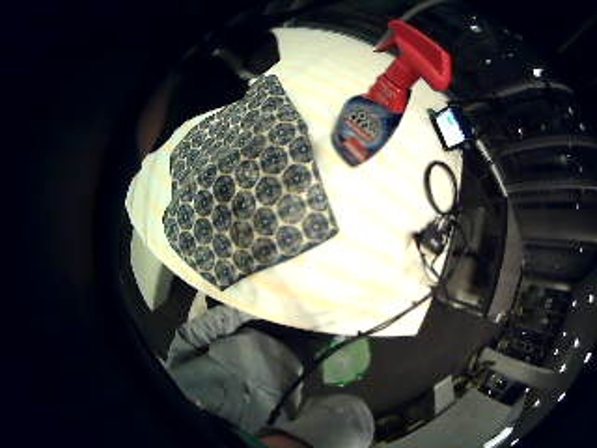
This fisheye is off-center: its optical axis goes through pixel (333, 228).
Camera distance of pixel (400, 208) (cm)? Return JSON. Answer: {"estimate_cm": 28.7}
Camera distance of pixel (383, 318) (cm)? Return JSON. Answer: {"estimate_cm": 27.8}
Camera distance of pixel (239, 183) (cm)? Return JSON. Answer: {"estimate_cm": 16.8}
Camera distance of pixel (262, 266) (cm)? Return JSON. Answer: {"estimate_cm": 19.1}
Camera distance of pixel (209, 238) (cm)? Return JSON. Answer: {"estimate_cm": 16.7}
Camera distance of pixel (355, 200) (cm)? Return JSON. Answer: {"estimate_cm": 26.3}
